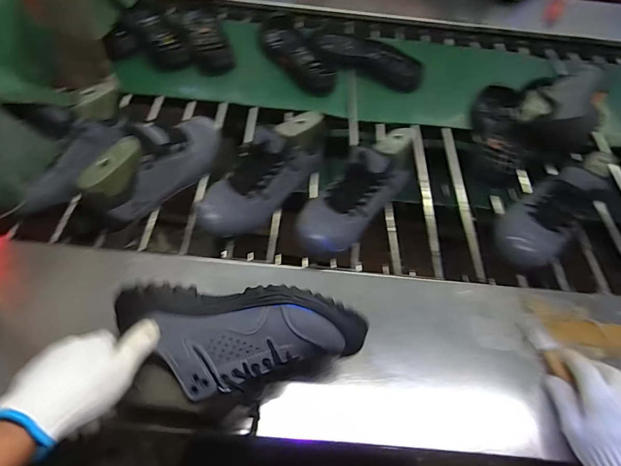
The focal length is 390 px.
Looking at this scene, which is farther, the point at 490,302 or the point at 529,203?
the point at 529,203

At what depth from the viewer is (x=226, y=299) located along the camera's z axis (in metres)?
0.452

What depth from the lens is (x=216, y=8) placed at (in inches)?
42.36

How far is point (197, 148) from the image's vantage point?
683 millimetres

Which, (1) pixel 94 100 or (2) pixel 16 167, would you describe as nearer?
(2) pixel 16 167

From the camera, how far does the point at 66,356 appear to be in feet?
1.209

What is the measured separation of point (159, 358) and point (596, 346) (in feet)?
2.026

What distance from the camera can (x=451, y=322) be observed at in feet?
1.983

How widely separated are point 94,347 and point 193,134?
43.9 cm

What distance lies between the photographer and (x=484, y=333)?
59.6 centimetres

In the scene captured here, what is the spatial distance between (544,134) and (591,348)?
50.3 cm

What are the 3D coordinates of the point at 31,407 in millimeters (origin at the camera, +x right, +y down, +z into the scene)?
(-241, 150, 318)

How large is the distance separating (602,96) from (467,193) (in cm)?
38.8

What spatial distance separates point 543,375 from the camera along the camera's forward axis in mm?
561

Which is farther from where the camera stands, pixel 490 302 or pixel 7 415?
pixel 490 302

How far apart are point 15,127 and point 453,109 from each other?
1.037 metres

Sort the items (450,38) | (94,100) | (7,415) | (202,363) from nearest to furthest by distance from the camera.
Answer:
(7,415) < (202,363) < (94,100) < (450,38)

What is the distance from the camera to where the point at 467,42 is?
1155mm

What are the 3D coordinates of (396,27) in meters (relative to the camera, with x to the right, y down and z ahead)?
(0.240, -0.582, 1.134)

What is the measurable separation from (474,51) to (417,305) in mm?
869

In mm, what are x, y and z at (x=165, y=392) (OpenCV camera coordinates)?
(-156, 170, 408)

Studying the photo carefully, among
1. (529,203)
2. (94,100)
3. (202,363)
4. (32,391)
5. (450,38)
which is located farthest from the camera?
(450,38)

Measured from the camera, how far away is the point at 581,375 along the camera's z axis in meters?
0.530
